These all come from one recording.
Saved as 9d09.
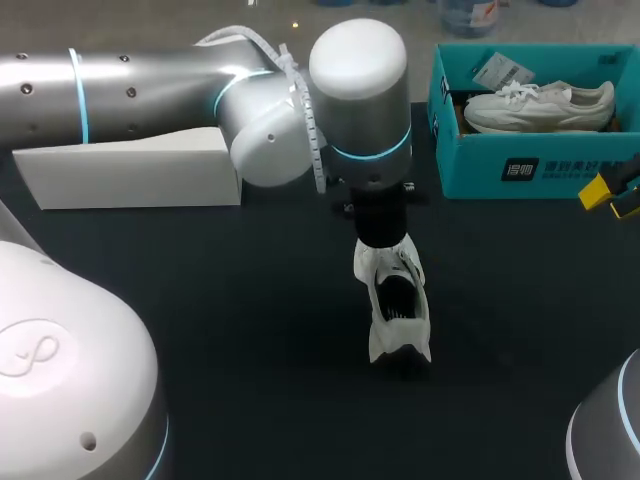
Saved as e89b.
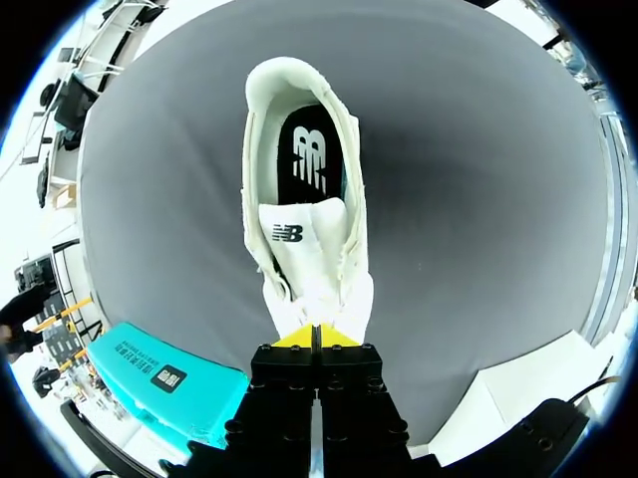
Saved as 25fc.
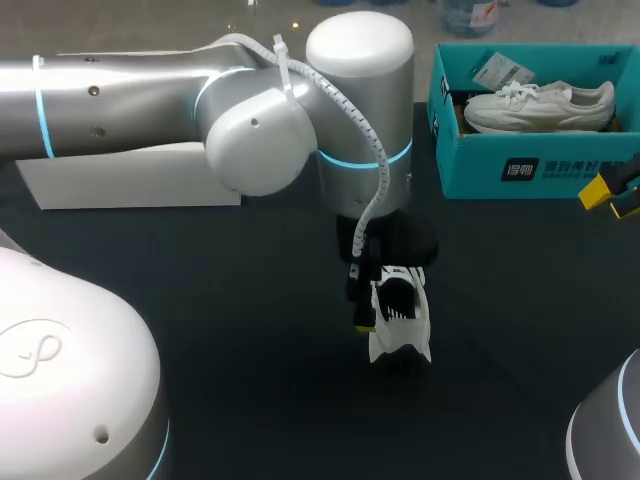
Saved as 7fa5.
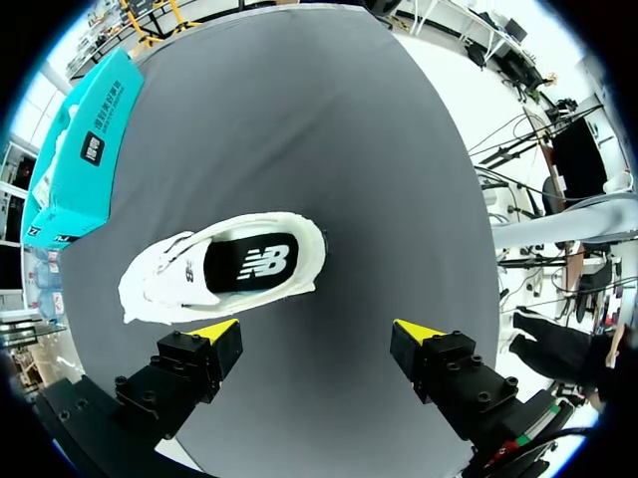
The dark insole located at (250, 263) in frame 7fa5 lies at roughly 8 inches from the camera.
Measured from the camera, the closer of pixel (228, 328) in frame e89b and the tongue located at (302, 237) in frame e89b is the tongue located at (302, 237) in frame e89b.
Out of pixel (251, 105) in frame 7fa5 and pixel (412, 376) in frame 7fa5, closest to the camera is pixel (412, 376) in frame 7fa5.
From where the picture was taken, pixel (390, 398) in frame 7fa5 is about 10 inches away.
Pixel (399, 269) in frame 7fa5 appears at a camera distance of 11 inches.
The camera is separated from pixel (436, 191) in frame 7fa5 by 11 inches.
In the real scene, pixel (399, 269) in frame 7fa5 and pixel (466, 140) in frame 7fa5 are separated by 64 inches, point to point.
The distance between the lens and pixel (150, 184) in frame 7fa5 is 10 inches.
